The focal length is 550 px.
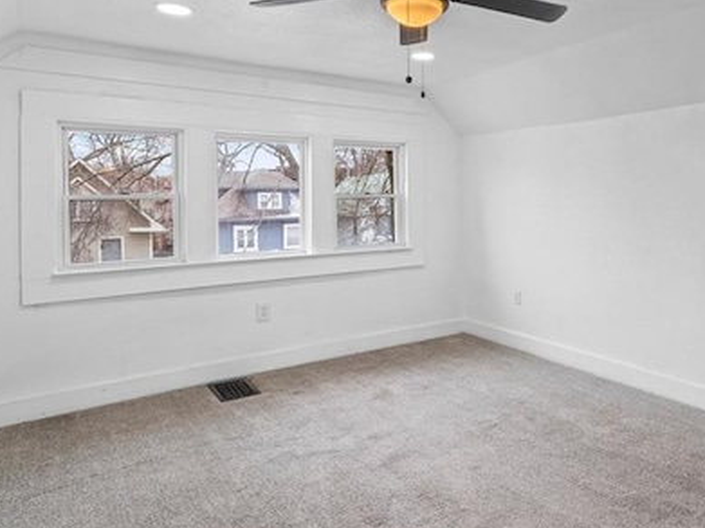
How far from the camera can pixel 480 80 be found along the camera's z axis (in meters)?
4.19

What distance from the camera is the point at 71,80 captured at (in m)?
3.63

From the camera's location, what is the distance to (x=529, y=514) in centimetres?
236

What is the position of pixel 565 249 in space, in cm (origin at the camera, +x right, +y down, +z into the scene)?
(171, -12, 424)

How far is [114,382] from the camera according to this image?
154 inches

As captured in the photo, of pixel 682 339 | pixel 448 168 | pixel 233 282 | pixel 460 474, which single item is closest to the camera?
pixel 460 474

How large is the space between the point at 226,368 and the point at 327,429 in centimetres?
122

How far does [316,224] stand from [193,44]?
1647 millimetres

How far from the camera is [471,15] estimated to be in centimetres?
289

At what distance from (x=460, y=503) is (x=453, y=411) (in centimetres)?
103

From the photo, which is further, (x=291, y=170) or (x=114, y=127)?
(x=291, y=170)

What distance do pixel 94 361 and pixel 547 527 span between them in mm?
2963

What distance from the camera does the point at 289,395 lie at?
3.90m

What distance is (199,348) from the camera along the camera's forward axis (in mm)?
4197

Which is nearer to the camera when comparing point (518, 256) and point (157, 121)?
point (157, 121)

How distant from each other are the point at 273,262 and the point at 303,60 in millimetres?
1543

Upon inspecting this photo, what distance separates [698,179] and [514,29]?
5.01 ft

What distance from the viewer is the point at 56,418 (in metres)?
3.69

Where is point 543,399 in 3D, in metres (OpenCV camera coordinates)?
(1.28, 0.90, 3.60)

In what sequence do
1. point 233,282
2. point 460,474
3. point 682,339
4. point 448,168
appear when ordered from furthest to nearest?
point 448,168 > point 233,282 > point 682,339 > point 460,474

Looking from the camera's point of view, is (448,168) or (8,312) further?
(448,168)

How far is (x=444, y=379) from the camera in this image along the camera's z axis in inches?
160

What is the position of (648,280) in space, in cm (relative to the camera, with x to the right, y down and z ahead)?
(206, 12, 362)
